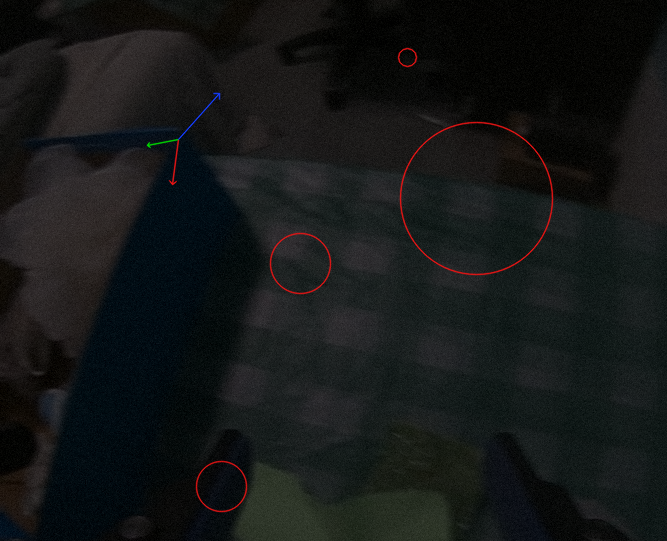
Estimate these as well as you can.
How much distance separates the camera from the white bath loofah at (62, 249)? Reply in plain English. The depth of the white bath loofah at (62, 249) is 261 millimeters.
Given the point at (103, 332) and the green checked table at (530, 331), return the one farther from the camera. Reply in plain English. Of the point at (103, 332) and the green checked table at (530, 331), the one farther from the camera is the green checked table at (530, 331).
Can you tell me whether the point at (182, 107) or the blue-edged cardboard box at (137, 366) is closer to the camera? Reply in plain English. Of the two, the point at (182, 107) and the blue-edged cardboard box at (137, 366), the one nearest the camera is the blue-edged cardboard box at (137, 366).
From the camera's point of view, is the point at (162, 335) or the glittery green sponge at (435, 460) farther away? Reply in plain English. Given the glittery green sponge at (435, 460) and the point at (162, 335), the farther one from the lens is the point at (162, 335).
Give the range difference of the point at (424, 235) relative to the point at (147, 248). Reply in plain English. The distance from the camera to the point at (424, 235) exceeds that to the point at (147, 248) by 57 millimeters.
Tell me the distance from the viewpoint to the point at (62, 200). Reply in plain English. The range from the camera to the point at (62, 200) is 271 millimeters.
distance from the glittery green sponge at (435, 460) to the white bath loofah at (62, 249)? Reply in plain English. The vector from the glittery green sponge at (435, 460) to the white bath loofah at (62, 249) has a length of 281 millimeters.
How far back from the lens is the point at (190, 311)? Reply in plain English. The point at (190, 311) lies at roughly 346 millimeters from the camera.
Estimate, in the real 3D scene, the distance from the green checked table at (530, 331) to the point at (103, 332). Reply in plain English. The point at (103, 332) lies at a distance from the green checked table at (530, 331) of about 284 millimeters.
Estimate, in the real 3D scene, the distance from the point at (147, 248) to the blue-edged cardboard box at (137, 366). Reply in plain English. A straight line from the point at (147, 248) to the blue-edged cardboard box at (137, 366) would be 82 millimeters long.
